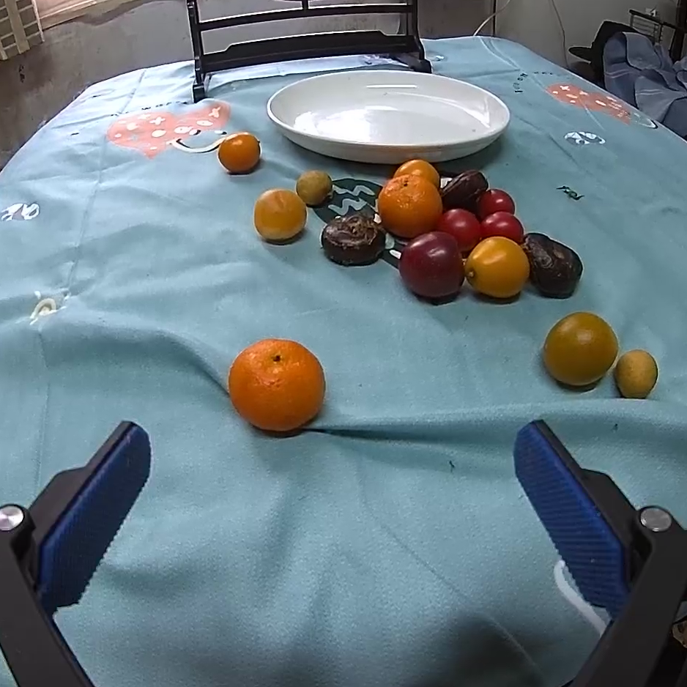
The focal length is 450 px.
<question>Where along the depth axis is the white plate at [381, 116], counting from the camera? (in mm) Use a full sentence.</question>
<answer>The camera sees the white plate at [381, 116] at a depth of 474mm.</answer>
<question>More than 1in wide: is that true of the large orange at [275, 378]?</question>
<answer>yep</answer>
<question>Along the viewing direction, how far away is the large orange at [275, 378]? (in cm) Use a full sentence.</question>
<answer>Relative to the camera, the large orange at [275, 378] sits at a depth of 19.1cm.</answer>
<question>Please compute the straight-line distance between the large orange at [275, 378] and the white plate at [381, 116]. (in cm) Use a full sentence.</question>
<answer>The estimated distance from the white plate at [381, 116] to the large orange at [275, 378] is 37.6cm.</answer>
